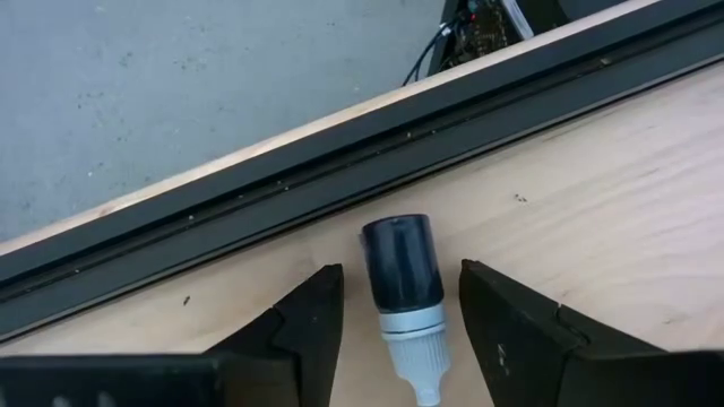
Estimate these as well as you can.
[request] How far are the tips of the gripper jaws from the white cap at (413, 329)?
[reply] Around 2.5 cm.
